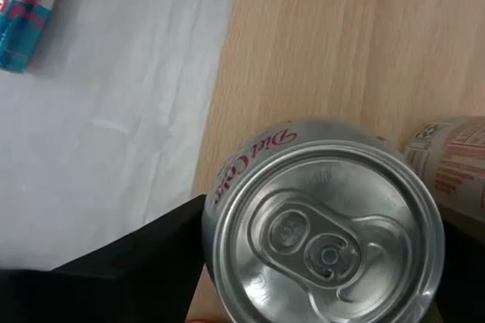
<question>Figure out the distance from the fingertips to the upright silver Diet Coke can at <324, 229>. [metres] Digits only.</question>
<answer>0.029</answer>
